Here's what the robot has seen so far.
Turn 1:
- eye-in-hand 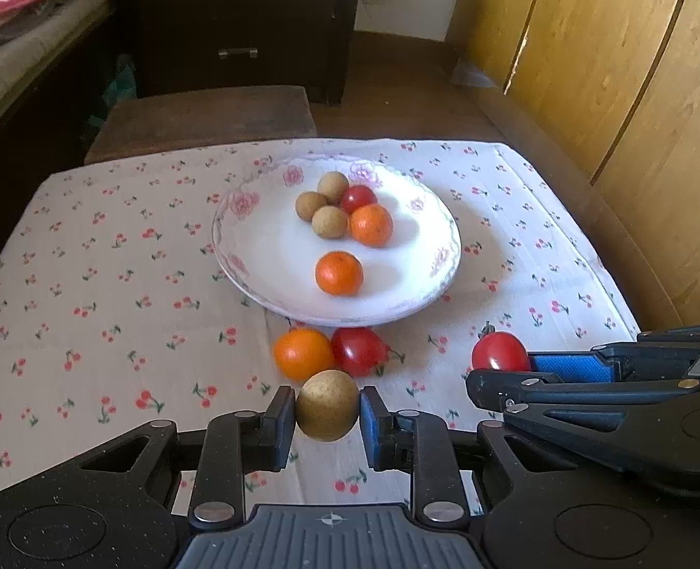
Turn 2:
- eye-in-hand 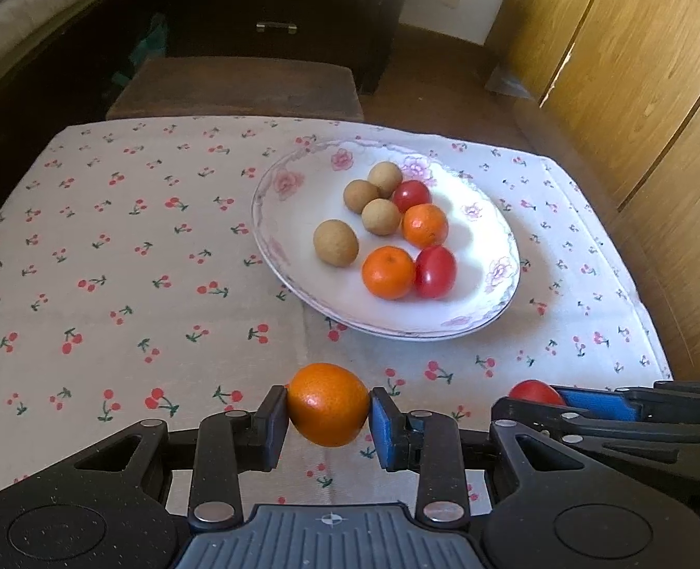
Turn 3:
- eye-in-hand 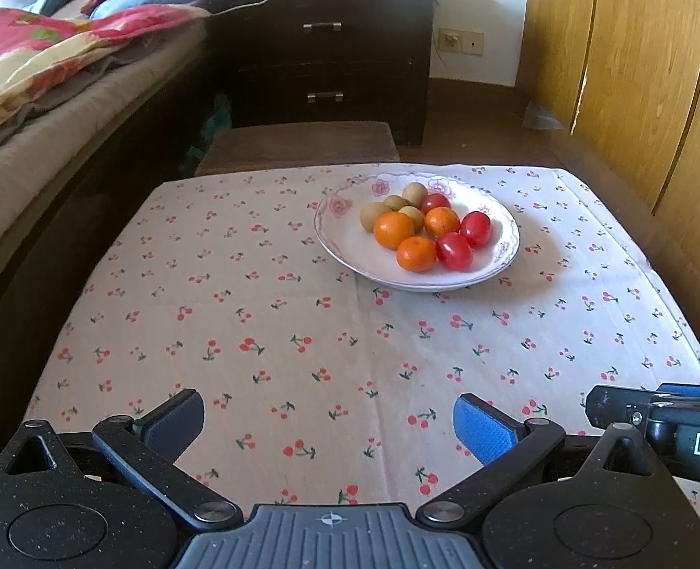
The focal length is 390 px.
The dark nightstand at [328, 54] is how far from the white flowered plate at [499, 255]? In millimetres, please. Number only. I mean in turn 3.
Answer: 801
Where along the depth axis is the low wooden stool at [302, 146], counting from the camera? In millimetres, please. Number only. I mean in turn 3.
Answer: 528
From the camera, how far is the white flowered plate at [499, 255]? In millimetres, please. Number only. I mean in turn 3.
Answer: 320
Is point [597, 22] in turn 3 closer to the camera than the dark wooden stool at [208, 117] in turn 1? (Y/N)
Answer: N
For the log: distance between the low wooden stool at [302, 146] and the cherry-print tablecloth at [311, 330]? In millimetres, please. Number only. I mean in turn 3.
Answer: 337
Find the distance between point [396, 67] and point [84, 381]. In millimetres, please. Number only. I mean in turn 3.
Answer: 977
